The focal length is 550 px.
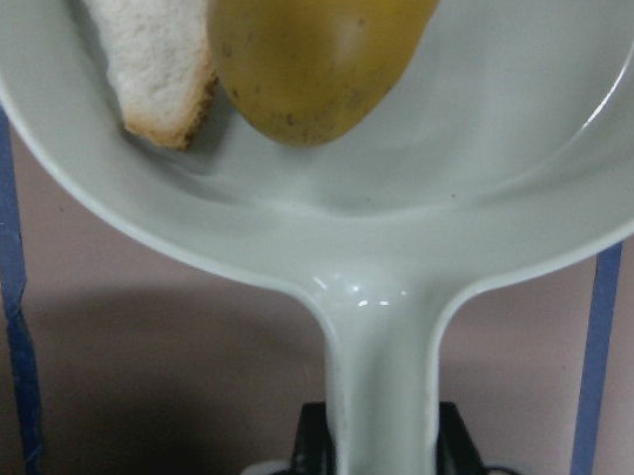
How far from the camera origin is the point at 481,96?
19.0 centimetres

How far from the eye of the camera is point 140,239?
0.475ft

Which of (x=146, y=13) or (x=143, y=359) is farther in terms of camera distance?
(x=143, y=359)

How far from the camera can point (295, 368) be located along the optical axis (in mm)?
228

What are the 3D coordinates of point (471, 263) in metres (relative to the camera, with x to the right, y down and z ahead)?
(0.044, 0.007, 0.153)

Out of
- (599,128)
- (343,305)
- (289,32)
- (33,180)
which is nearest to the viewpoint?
(289,32)

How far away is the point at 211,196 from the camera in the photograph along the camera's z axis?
0.620 ft

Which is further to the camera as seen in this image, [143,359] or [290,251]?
[143,359]

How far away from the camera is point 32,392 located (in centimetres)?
23.1

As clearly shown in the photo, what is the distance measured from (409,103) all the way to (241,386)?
5.22 inches

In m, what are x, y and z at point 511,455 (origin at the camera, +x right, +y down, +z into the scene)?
(0.086, 0.096, 0.236)

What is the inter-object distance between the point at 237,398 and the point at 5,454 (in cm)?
10.3

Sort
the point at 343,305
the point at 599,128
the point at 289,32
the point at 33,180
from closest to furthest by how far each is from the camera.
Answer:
the point at 289,32 → the point at 343,305 → the point at 599,128 → the point at 33,180

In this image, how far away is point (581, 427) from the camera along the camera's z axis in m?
0.233

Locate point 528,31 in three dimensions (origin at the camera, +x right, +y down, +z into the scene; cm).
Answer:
(7.3, -7.1, 18.6)

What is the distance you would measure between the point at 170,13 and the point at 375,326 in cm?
10.8

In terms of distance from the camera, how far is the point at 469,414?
9.15 inches

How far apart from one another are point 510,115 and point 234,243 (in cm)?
10.6

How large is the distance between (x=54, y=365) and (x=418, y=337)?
16.2cm

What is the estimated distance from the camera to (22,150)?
0.211m

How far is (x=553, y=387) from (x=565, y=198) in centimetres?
10.2

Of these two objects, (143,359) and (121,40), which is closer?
(121,40)

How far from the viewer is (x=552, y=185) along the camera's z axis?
0.583ft
